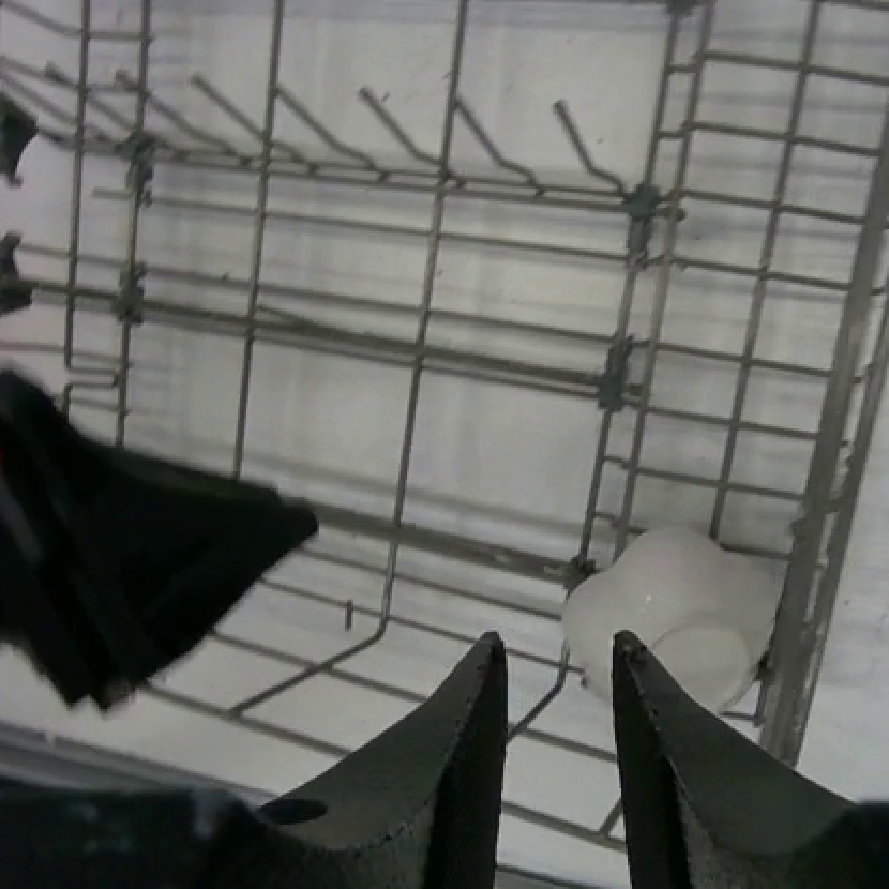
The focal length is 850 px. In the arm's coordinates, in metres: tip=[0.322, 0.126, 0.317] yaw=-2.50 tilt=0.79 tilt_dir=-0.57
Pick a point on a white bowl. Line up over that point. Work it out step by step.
White bowl: at (671, 618)
Where the gripper would land: (766, 481)
Offset right in the image ≈ -0.026 m
Offset up in the image ≈ -0.050 m
Image right, in the arm's axes = (cos(yaw), sin(yaw)) = (cos(-2.50), sin(-2.50)) = (-0.801, -0.598)
Image up, in the arm's axes = (-sin(yaw), cos(yaw)) = (0.598, -0.801)
Move = offset right × image right + offset up × image up = -0.026 × (-0.801, -0.598) + (-0.050) × (0.598, -0.801) = (-0.009, 0.056) m
New position = tip + move = (0.322, 0.126) + (-0.009, 0.056) = (0.313, 0.182) m
Length of the move = √((-0.009)² + 0.056²) = 0.057 m
Already lined up (within 0.02 m)? 0.057 ≥ 0.02, so no
